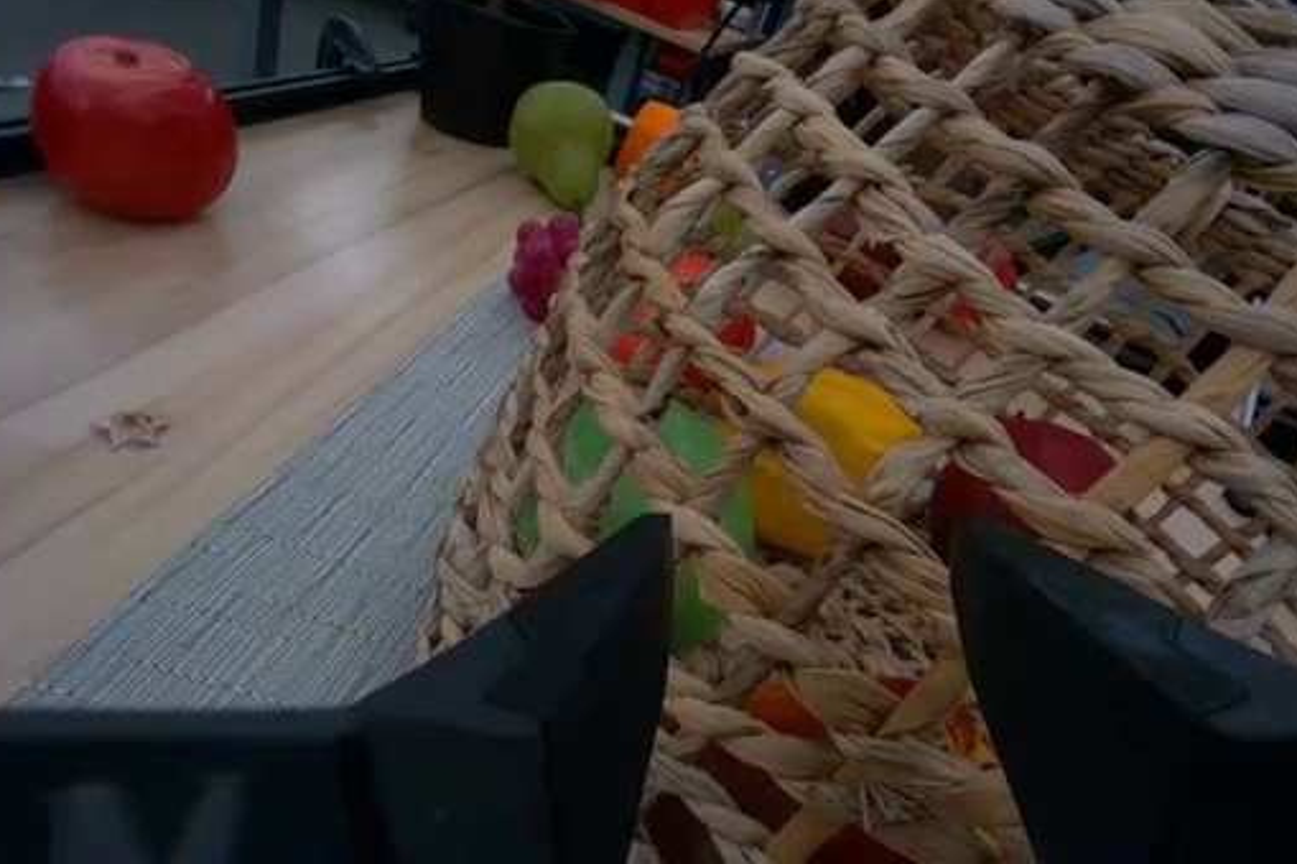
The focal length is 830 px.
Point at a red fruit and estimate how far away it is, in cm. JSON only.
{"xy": [133, 115], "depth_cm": 36.7}
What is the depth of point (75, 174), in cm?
37.1
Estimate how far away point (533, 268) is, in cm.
42.7
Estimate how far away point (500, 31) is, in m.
0.64
